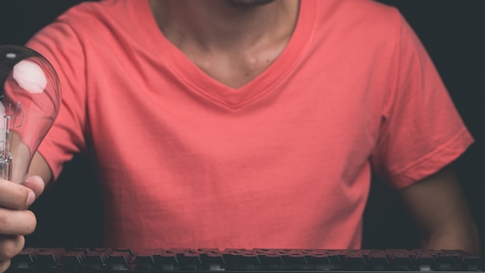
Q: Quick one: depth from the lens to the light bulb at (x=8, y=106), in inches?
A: about 30 inches
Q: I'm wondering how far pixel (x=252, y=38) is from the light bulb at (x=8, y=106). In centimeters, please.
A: about 41 centimeters
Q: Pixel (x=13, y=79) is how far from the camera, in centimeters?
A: about 75 centimeters
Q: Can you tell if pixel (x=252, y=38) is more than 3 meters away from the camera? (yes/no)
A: no
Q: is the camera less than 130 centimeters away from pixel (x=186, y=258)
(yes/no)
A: yes
